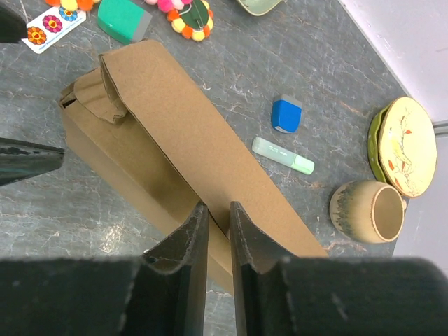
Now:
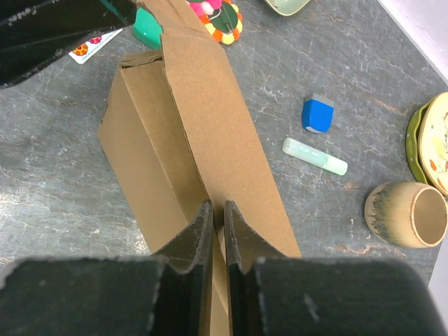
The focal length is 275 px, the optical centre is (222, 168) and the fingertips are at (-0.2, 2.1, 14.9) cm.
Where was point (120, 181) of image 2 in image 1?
[83, 180]
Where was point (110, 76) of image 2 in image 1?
[71, 68]
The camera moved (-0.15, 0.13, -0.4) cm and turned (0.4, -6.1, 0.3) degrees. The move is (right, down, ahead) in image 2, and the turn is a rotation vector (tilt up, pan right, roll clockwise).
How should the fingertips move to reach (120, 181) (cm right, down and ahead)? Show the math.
Match in image 1: (83, 180)
Lens distortion: small
Without the rotation = (83, 180) rotated by (-0.4, 6.1, -0.3) degrees = (118, 182)
Shift in x = 118 - 120 = -2 px, too small to triangulate
Estimated depth ≈ 28.9 cm
Right of the camera = (x - centre x) * depth / focal length = (120 - 222) * 28.9 / 275 = -10.7 cm
Down from the camera = (y - centre y) * depth / focal length = (181 - 168) * 28.9 / 275 = 1.4 cm
From the fingertips = (right, down, depth) - fingertips = (-10.7, 1.4, 28.9) - (-0.2, 2.1, 14.9) = (-10.5, -0.7, 14.0) cm
Is that point where the fingertips would close? no
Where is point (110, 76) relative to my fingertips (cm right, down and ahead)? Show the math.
Match in image 1: (71, 68)
Lens distortion: small
Without the rotation = (71, 68) rotated by (-0.4, 6.1, -0.3) degrees = (107, 76)
Shift in x = 107 - 110 = -3 px, too small to triangulate
Estimated depth ≈ 31.4 cm
Right of the camera ≈ -13.0 cm
Down from the camera ≈ -10.6 cm
From the fingertips = (right, down, depth) - fingertips = (-13.0, -10.6, 31.4) - (-0.2, 2.1, 14.9) = (-12.8, -12.7, 16.5) cm
Is that point where the fingertips would close? no
